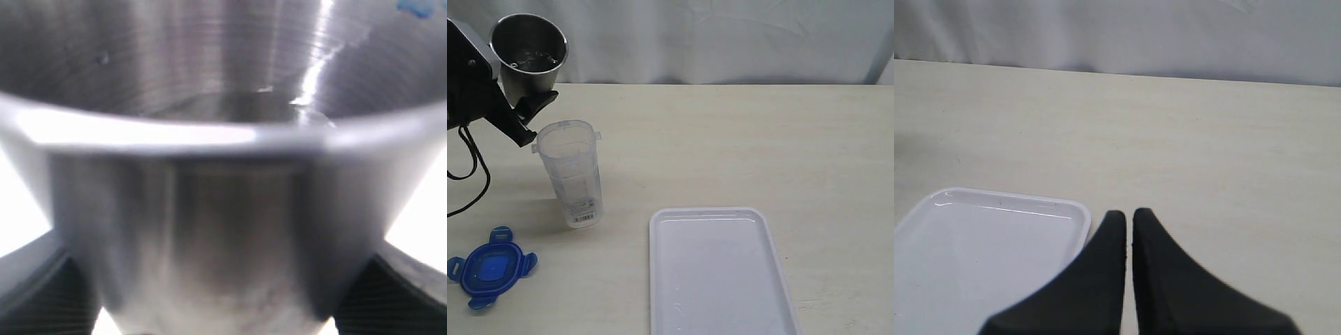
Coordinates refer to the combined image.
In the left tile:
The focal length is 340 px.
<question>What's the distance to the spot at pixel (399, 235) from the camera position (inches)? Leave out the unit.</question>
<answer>11.7</answer>
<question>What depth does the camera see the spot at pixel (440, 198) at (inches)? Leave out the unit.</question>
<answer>11.8</answer>
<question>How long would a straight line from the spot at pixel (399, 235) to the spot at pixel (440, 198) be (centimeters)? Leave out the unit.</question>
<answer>4.8</answer>
